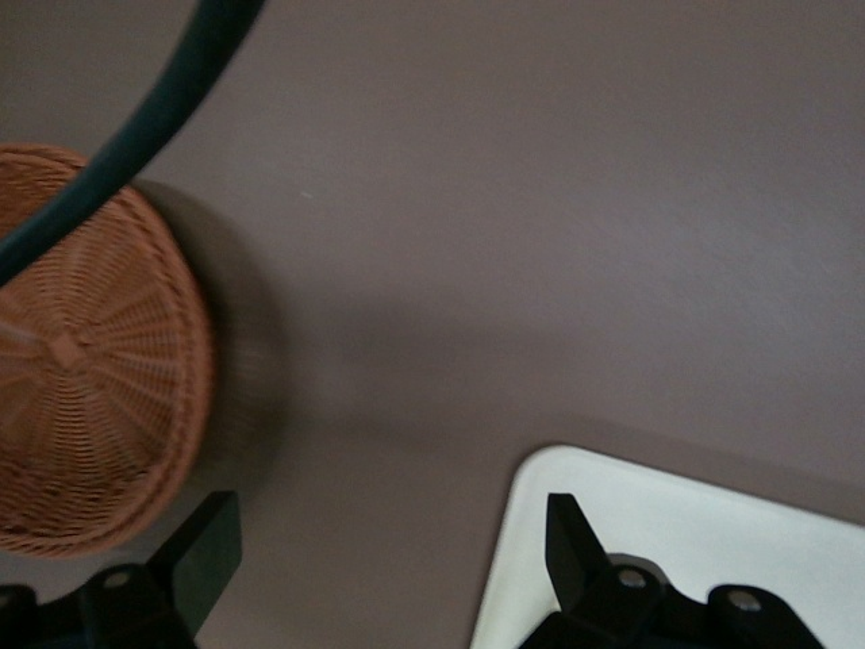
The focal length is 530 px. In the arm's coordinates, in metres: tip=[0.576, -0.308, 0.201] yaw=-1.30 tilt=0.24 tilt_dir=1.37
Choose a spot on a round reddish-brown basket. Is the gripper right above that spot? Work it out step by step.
Round reddish-brown basket: pixel (106, 341)
Going straight down, the gripper lands at: (479, 391)
Error right in the picture: about -0.280 m
Error up in the picture: about 0.035 m
Picture right, in the arm's axes = (cos(yaw), sin(yaw)) = (cos(-1.30), sin(-1.30)) = (0.267, -0.964)
Picture up, in the arm's axes = (-sin(yaw), cos(yaw)) = (0.964, 0.267)
Move = error right * picture right + error up * picture up = -0.280 * (0.267, -0.964) + 0.035 * (0.964, 0.267) = (-0.041, 0.279) m
New position = tip + move = (0.576, -0.308) + (-0.041, 0.279) = (0.535, -0.029) m
Length of the move = sqrt((-0.041)^2 + 0.279^2) = 0.282 m
Lined up (within 0.02 m)? 0.282 >= 0.02, so no
